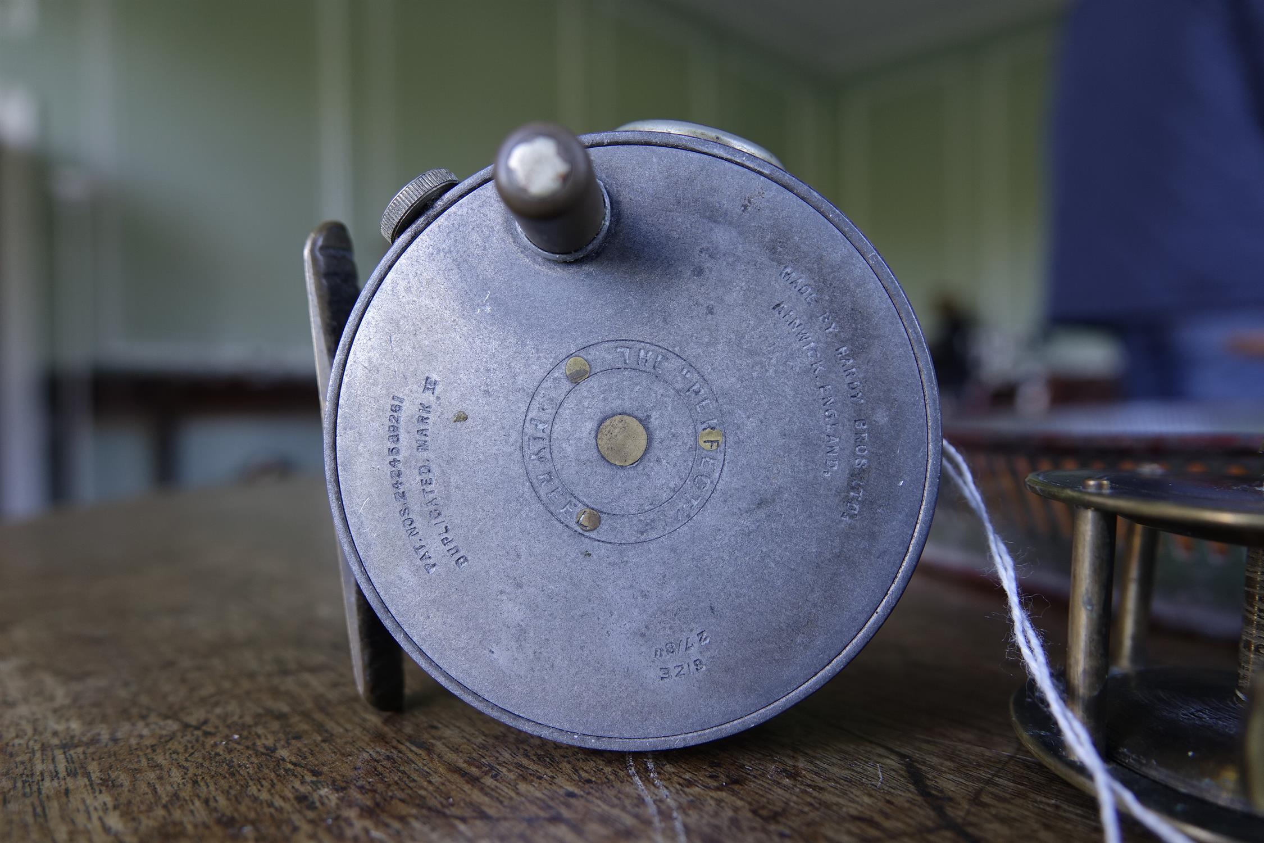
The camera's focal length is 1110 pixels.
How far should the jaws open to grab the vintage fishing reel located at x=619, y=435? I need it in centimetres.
7.4 cm

